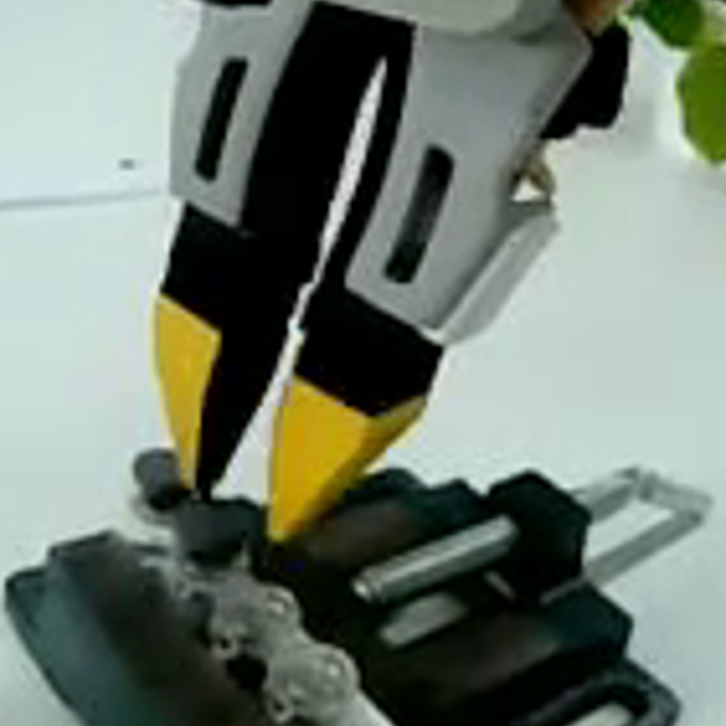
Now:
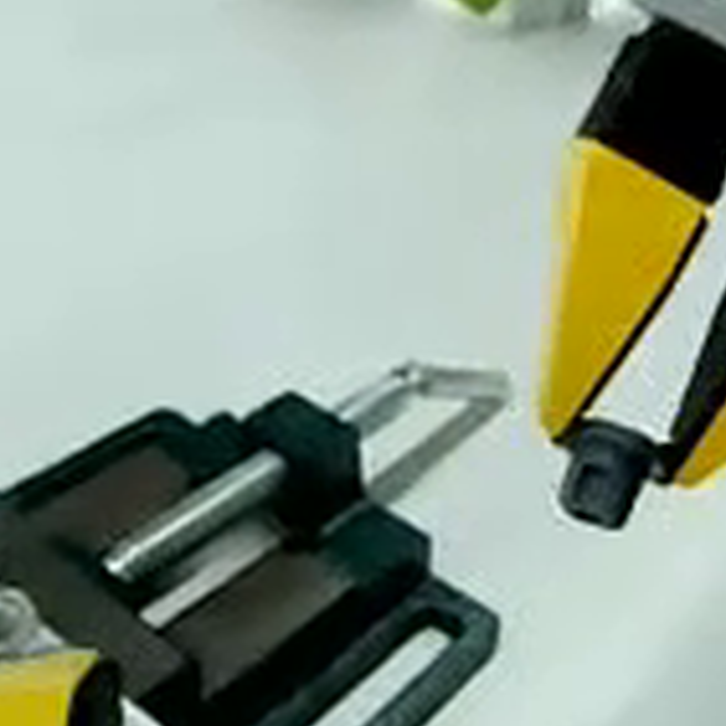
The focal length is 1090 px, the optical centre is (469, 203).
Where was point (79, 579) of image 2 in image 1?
[332, 593]
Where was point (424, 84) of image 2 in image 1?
[657, 219]
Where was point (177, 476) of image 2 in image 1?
[417, 526]
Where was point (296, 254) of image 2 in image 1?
[528, 353]
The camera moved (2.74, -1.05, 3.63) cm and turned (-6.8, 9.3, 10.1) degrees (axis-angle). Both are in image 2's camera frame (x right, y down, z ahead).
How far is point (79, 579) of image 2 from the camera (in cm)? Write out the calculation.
Same point in image 1: (332, 593)
Lens distortion: too large to triangulate
Depth ≈ 22.6 cm
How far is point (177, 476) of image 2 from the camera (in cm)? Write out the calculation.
Same point in image 1: (417, 526)
Lens distortion: too large to triangulate
Depth ≈ 28.9 cm
